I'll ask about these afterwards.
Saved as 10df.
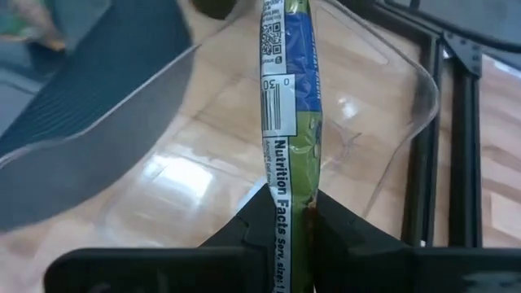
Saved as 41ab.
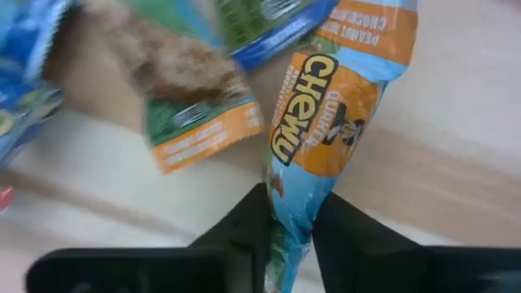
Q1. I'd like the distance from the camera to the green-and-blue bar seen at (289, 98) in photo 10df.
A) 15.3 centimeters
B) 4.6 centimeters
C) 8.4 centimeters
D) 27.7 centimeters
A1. C)

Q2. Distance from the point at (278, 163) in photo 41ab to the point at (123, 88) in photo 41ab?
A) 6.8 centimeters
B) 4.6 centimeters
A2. A)

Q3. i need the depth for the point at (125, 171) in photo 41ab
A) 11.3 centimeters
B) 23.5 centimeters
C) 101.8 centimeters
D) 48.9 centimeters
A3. A)

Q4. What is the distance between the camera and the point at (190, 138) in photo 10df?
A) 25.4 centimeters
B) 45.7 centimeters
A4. A)

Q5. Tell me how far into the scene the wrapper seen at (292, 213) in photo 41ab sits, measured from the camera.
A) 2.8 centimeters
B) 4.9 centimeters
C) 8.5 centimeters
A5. C)

